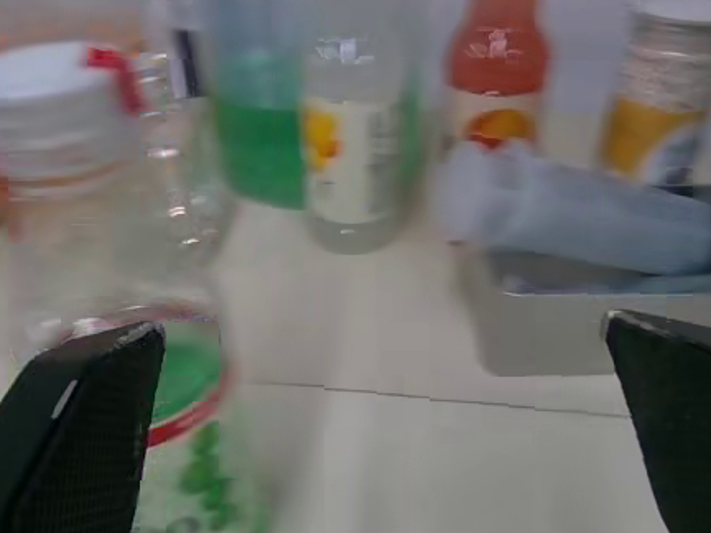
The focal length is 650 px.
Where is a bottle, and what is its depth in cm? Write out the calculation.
Pixel: (354, 119)
Endpoints: (303, 82), (405, 82)
Apparent size = 405 - 303 = 102 px
Real size ≈ 6.0 cm
Distance from the camera = focal length × real size / apparent size = 650 × 6.0 / 102 = 38.2 cm
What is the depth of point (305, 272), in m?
0.404
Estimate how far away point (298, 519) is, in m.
0.263
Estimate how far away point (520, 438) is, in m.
0.297
